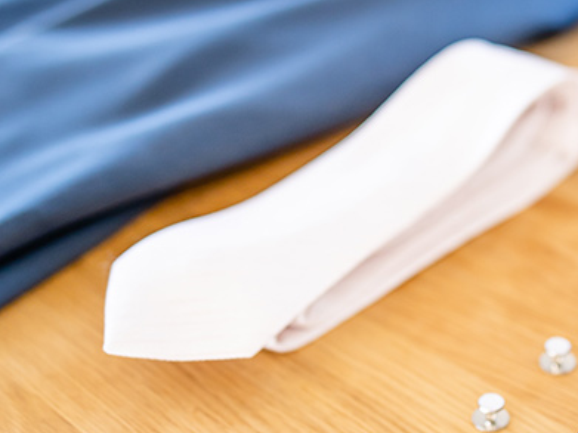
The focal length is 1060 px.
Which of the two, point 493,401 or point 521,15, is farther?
point 521,15

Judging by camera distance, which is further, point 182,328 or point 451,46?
point 451,46

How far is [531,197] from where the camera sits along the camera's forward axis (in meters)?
0.49

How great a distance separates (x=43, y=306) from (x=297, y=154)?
0.14 m

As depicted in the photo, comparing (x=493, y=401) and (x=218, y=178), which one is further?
(x=218, y=178)

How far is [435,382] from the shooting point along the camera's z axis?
0.42 metres

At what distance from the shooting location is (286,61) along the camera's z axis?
55cm

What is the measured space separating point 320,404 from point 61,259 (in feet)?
0.49

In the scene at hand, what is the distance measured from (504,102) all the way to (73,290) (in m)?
0.21

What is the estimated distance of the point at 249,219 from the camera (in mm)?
464

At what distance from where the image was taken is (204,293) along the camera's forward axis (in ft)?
1.39

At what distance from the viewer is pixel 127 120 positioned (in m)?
0.54

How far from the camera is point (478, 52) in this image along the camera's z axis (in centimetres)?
52

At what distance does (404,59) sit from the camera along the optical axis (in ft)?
1.81

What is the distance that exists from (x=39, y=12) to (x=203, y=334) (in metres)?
0.29

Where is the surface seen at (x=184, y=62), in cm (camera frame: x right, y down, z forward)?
(-5, -8, 55)

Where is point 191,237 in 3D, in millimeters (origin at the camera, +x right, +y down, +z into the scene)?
(-40, 8, 451)

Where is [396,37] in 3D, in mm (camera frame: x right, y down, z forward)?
(56, -94, 552)

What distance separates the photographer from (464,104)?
49 centimetres

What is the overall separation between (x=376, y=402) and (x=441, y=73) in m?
0.18

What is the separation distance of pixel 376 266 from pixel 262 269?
6cm
